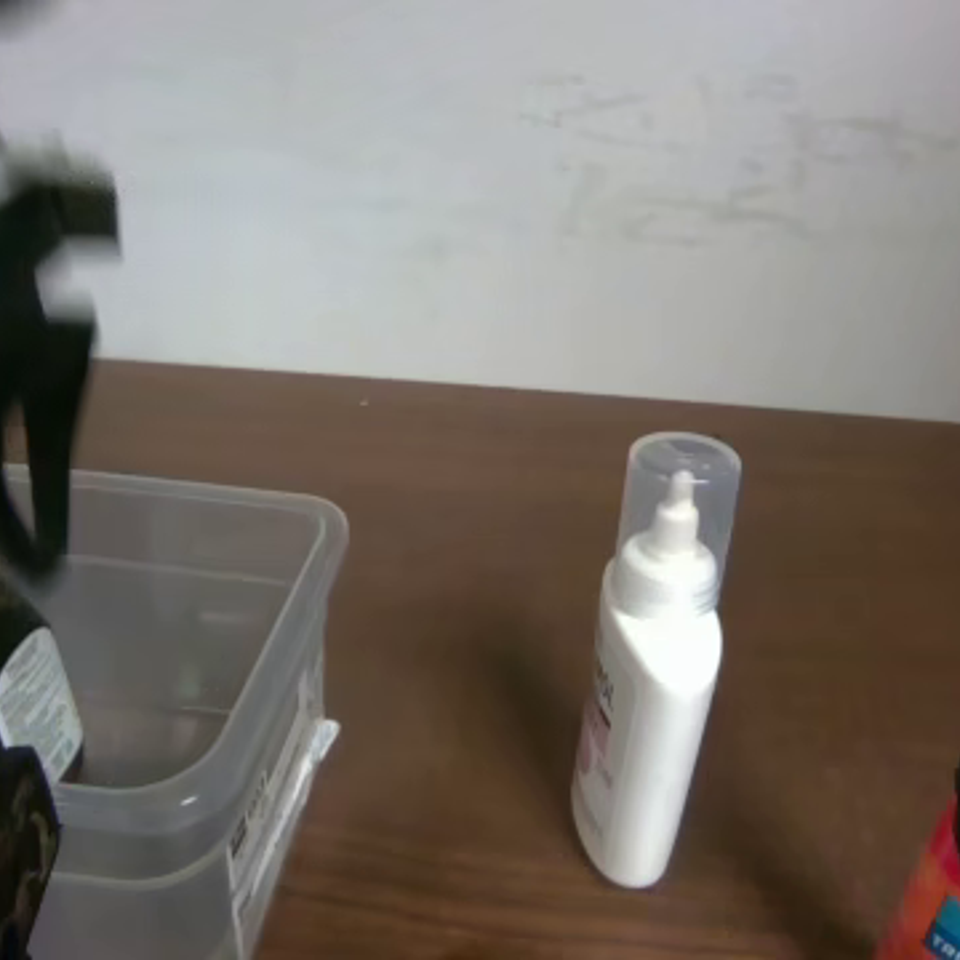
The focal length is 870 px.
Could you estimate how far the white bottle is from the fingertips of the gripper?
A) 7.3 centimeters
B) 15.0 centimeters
B
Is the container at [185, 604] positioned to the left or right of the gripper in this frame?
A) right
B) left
B
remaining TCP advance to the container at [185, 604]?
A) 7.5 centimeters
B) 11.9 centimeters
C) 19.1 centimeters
C
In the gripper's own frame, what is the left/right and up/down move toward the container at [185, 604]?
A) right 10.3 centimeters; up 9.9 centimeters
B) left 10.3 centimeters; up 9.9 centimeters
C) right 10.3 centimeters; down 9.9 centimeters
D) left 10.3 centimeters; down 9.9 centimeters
D
